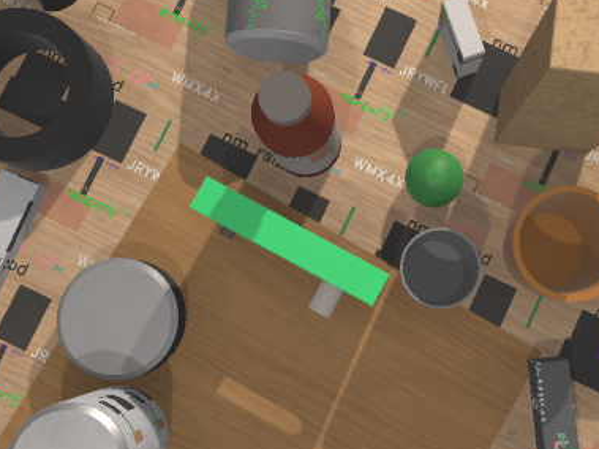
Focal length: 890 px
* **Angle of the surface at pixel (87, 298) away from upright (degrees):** 90 deg
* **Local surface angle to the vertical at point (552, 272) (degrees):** 90 deg
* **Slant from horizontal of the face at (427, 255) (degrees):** 0 deg
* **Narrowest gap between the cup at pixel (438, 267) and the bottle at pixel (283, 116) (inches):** 3 inches
